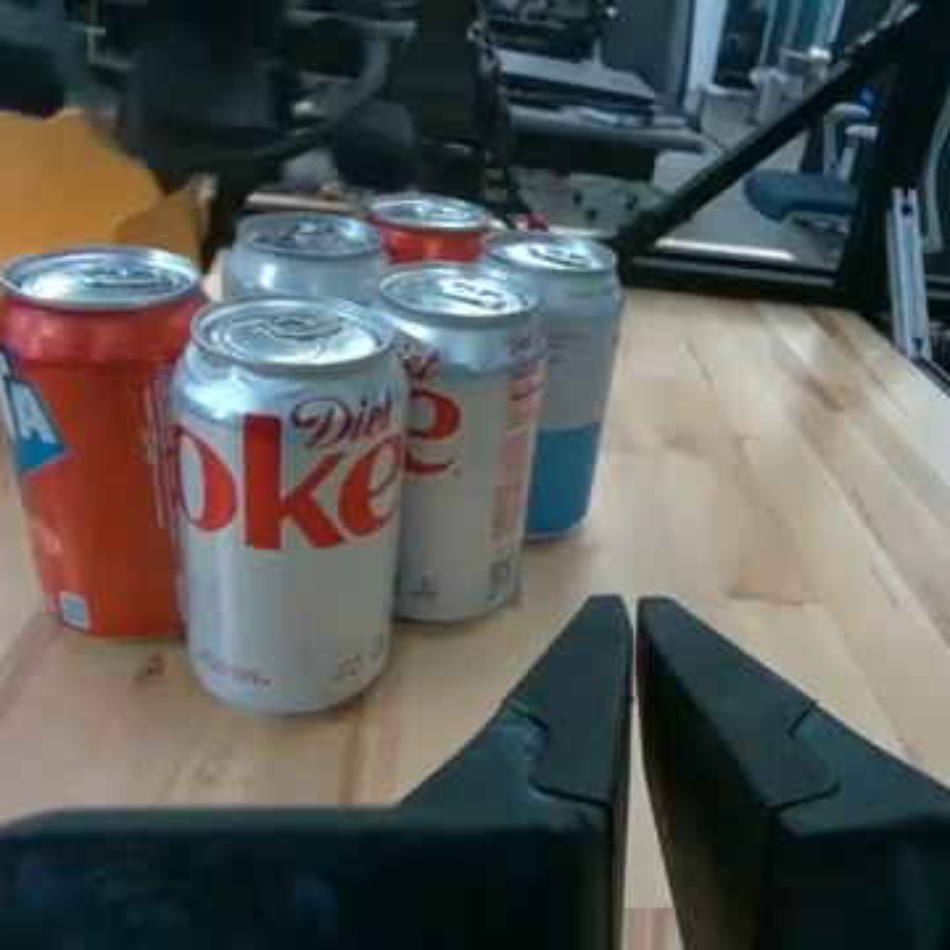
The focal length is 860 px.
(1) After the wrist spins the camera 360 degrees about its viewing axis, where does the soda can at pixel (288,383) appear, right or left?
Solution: Left
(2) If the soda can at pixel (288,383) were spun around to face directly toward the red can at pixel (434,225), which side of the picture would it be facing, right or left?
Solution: Right
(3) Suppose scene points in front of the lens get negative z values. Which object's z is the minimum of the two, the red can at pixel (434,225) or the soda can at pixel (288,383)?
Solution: The red can
